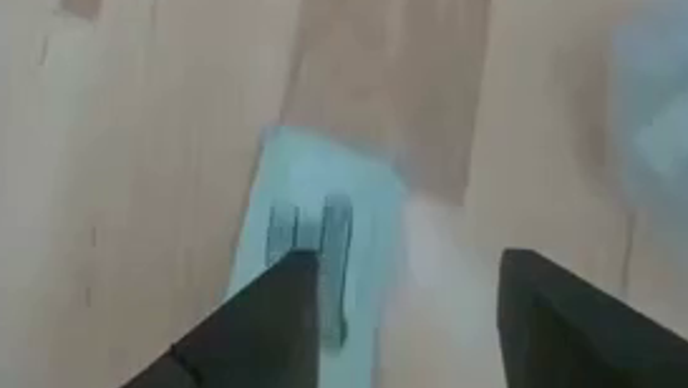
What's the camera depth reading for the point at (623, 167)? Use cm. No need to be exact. 20
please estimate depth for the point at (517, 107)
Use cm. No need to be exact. 20
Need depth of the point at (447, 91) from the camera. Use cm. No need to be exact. 20
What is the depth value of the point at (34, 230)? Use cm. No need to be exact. 18
